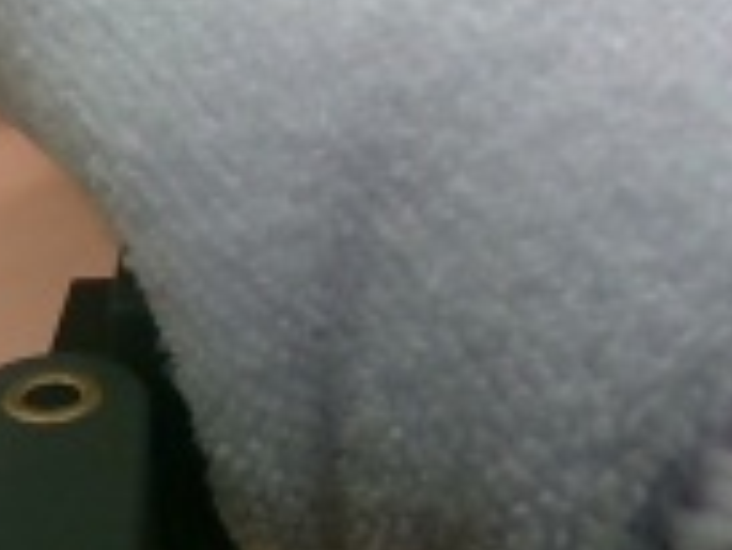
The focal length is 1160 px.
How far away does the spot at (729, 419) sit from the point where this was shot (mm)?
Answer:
70 mm
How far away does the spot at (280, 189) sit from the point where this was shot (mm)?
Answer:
75 mm
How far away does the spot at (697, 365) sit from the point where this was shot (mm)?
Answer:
69 mm
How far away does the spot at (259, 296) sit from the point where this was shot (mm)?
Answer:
76 mm
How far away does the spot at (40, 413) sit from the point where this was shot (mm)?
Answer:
74 mm
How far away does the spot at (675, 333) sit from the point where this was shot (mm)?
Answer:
69 mm
